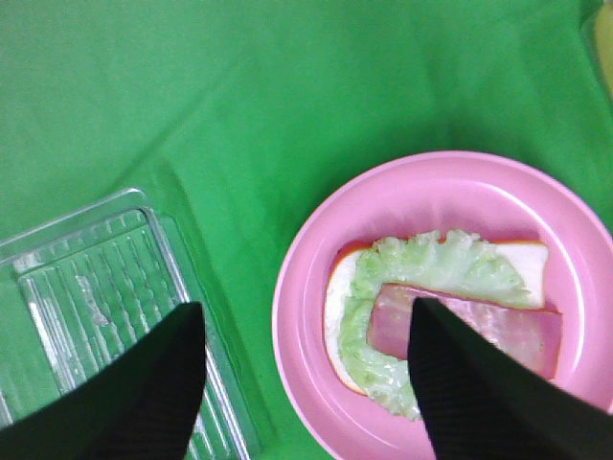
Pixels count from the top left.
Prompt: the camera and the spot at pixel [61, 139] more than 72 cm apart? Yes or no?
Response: No

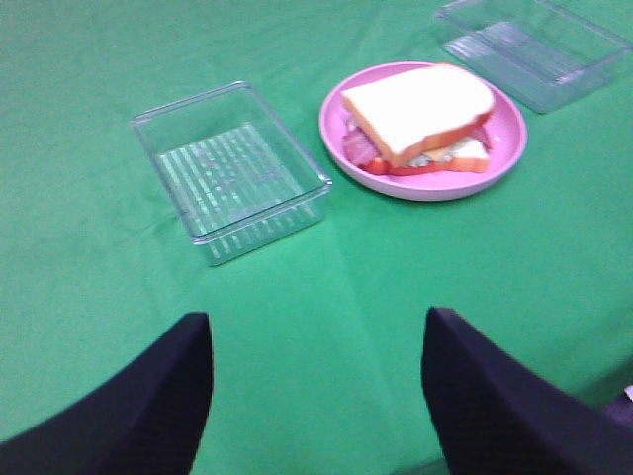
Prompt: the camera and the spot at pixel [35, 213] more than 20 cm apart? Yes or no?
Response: Yes

